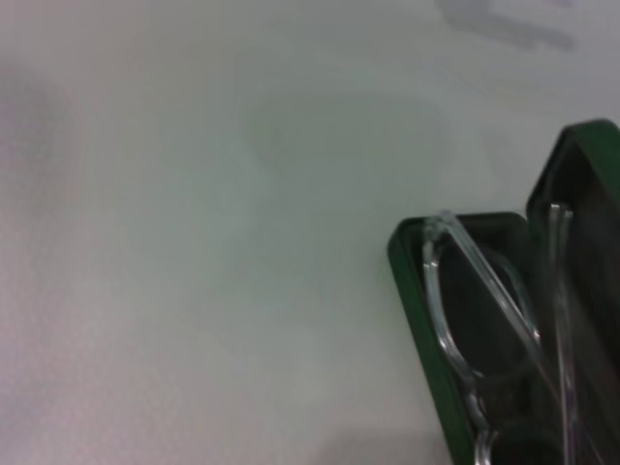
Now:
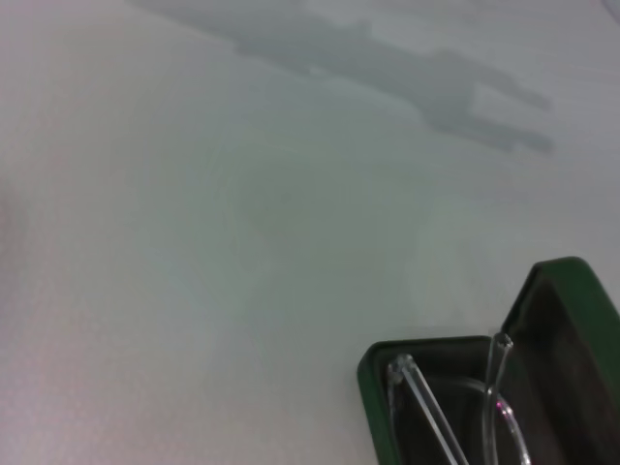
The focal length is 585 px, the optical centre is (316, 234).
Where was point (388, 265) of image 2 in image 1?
[414, 153]
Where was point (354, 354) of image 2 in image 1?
[383, 232]
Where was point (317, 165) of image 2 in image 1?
[340, 59]
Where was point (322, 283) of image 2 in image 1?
[350, 169]
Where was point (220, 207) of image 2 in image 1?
[248, 98]
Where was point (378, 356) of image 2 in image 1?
[407, 231]
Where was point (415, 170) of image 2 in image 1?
[437, 64]
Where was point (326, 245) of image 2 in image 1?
[353, 134]
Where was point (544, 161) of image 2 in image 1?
[565, 57]
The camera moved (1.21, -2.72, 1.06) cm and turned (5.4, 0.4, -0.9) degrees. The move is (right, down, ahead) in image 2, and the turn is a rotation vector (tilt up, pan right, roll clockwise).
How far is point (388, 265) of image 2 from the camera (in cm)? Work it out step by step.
In image 1: (414, 153)
Lens distortion: small
With the camera's turn undone = (414, 153) rotated by (-5.4, -0.4, 0.9) degrees = (410, 210)
Disparity in y = 210 − 265 = -55 px
Pixels from centre = 210 − 234 = -24 px
Depth = (focal length × move down − pixels from centre × move ahead) ÷ disparity = (585 × (-2.72) − (-24) × 1.06) ÷ (-55) = (-1591.2 − (-25.44)) ÷ (-55) = -1565.76 ÷ (-55) = 28.5 cm
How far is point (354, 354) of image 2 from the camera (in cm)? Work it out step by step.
In image 1: (383, 232)
Lens distortion: small
With the camera's turn undone = (383, 232) rotated by (-5.4, -0.4, 0.9) degrees = (379, 288)
Disparity in y = 288 − 354 = -66 px
Pixels from centre = 288 − 234 = 54 px
Depth = (focal length × move down − pixels from centre × move ahead) ÷ disparity = (585 × (-2.72) − 54 × 1.06) ÷ (-66) = (-1591.2 − 57.24) ÷ (-66) = -1648.44 ÷ (-66) = 25.0 cm
